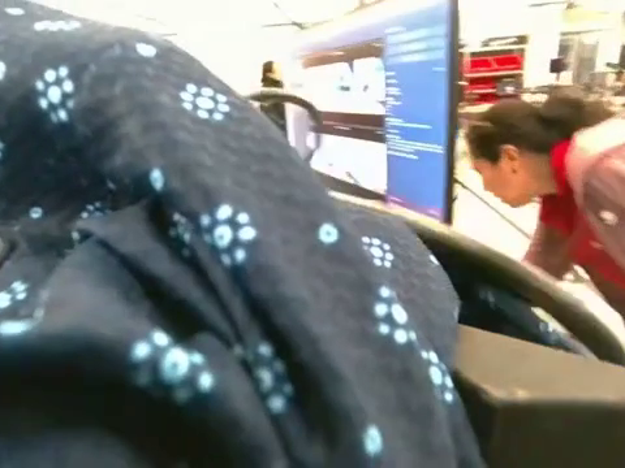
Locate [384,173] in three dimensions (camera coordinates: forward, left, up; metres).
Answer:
(0.863, -0.145, 0.122)

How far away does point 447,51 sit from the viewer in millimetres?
653

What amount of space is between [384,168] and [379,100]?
0.434 ft

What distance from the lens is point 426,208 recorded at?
2.508ft

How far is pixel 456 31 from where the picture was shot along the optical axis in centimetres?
64.3

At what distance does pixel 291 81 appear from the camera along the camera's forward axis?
121.9 cm

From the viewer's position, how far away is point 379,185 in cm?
88.6

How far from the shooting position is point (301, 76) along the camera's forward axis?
114.9 cm

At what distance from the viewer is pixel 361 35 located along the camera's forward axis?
0.857 meters

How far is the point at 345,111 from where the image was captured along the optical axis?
964mm

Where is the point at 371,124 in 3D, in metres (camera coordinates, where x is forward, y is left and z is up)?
(0.877, -0.121, 0.226)

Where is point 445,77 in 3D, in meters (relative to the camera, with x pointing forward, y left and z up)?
(0.665, -0.206, 0.244)

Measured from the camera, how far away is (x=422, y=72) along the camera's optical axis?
0.708 metres
